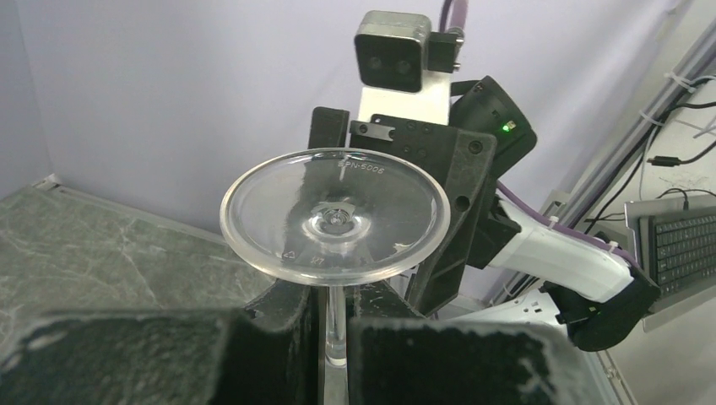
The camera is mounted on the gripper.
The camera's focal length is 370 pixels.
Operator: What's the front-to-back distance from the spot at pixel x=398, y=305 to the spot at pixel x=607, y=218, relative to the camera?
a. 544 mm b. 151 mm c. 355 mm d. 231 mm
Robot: a. 544 mm
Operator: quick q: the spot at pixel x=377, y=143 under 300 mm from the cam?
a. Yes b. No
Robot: a. Yes
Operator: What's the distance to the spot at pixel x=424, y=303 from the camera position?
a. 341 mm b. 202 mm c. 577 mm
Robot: b. 202 mm
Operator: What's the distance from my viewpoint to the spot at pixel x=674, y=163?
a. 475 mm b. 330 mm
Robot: a. 475 mm
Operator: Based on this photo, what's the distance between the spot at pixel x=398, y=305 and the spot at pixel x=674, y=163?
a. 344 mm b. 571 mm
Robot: b. 571 mm
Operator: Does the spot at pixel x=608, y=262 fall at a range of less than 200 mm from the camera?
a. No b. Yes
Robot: a. No
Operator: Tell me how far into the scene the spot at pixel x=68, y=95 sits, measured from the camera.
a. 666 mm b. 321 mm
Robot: a. 666 mm
